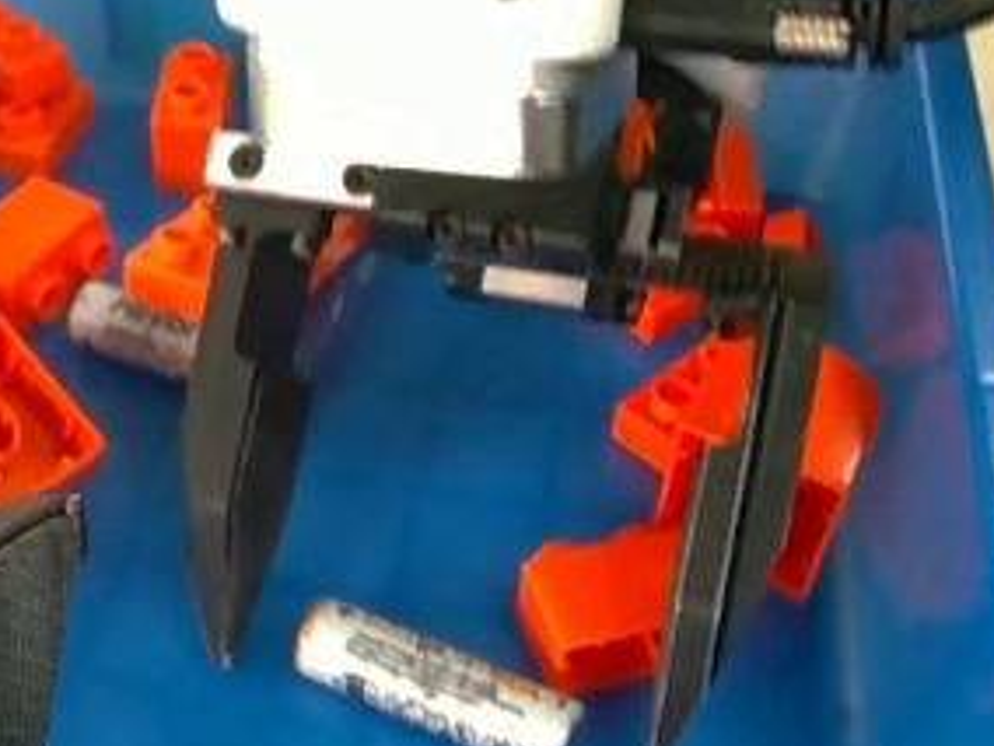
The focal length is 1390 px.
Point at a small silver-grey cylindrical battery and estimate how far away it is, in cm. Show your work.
Position in the image: (355, 653)
Endpoints: (303, 633), (564, 742)
Span in the image = sqrt((564 - 303)**2 + (742 - 633)**2) = 283 px
Physical span ~ 4.3 cm
Depth = focal length * physical span / span in the image = 1390 * 4.3 / 283 = 21.1 cm
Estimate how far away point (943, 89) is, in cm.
25.0
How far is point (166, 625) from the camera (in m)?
0.224
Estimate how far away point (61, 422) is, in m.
0.231
